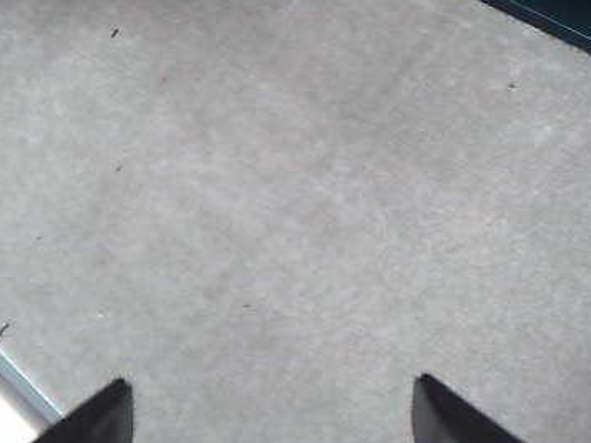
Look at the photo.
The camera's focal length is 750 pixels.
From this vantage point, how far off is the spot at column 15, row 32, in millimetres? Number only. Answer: 397
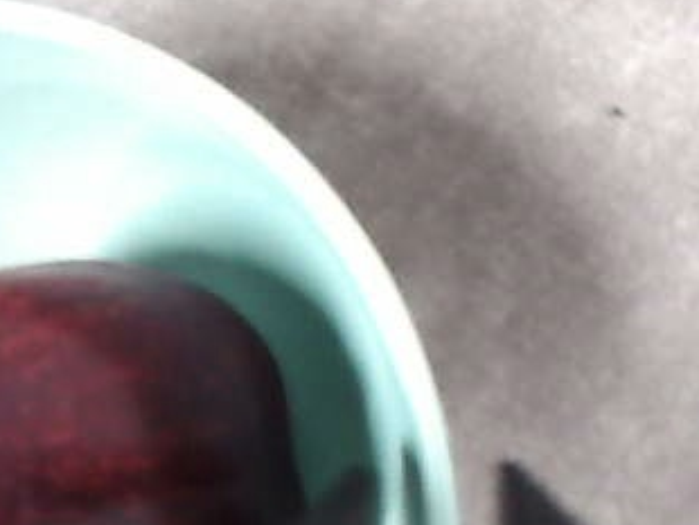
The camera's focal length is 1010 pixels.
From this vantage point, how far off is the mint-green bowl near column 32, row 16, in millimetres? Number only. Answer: 110
